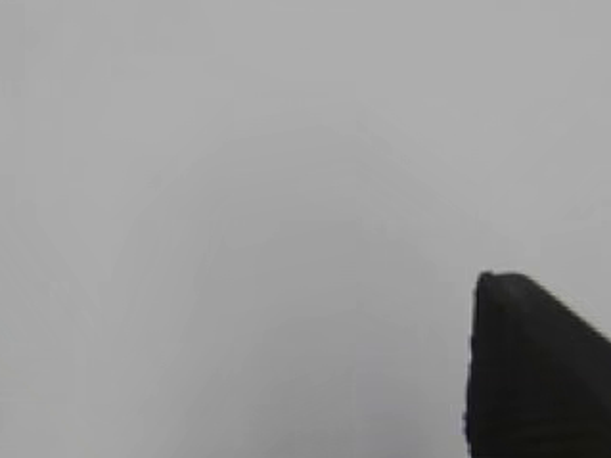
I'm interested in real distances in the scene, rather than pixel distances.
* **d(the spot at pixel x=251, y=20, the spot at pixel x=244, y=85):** 44 mm
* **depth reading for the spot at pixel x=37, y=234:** 404 mm
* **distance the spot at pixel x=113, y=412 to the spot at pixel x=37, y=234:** 88 mm
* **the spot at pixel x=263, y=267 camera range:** 406 mm
